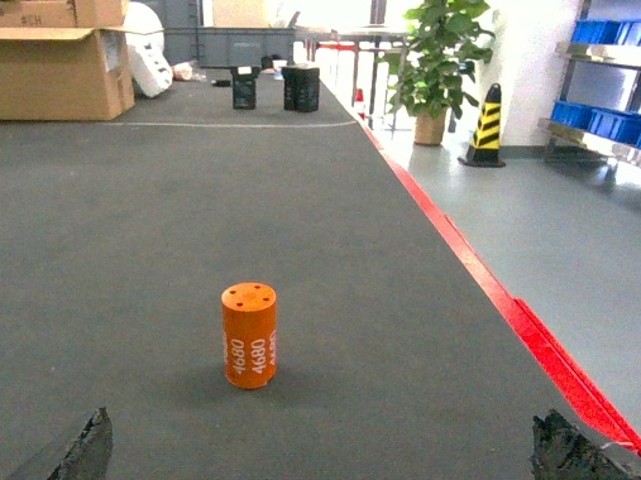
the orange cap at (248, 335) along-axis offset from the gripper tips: 9.9 inches
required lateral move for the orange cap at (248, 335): left
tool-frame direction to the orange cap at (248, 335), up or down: down
